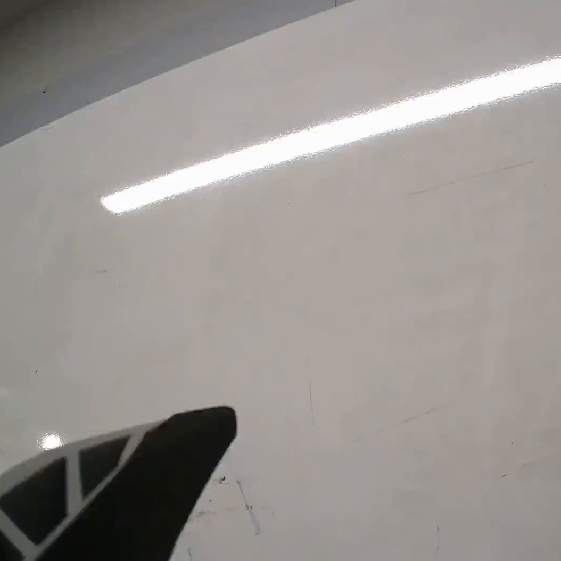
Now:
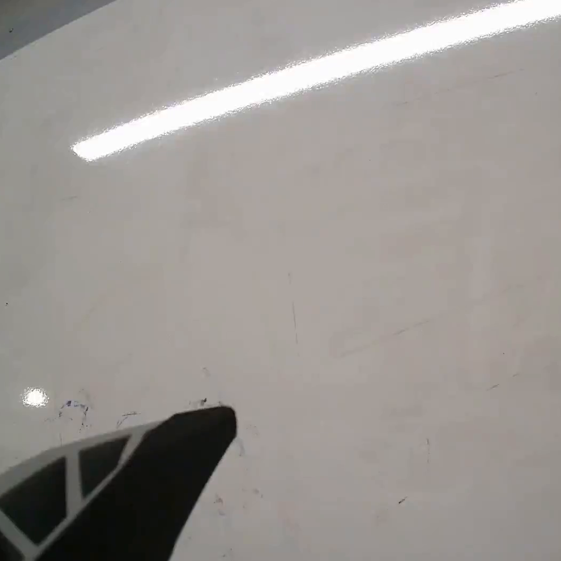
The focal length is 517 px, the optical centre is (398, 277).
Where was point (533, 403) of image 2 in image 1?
[542, 489]
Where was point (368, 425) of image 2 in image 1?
[381, 507]
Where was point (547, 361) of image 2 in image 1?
[557, 449]
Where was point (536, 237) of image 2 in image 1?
[546, 326]
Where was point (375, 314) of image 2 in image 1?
[390, 397]
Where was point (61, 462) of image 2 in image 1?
on the gripper
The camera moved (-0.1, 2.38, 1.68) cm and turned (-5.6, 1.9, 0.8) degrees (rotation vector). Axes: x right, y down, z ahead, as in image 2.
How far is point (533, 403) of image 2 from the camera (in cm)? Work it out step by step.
In image 1: (542, 489)
Lens distortion: too large to triangulate
Estimated depth ≈ 30.3 cm
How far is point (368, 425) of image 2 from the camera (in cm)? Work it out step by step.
In image 1: (381, 507)
Lens distortion: too large to triangulate
Estimated depth ≈ 32.6 cm
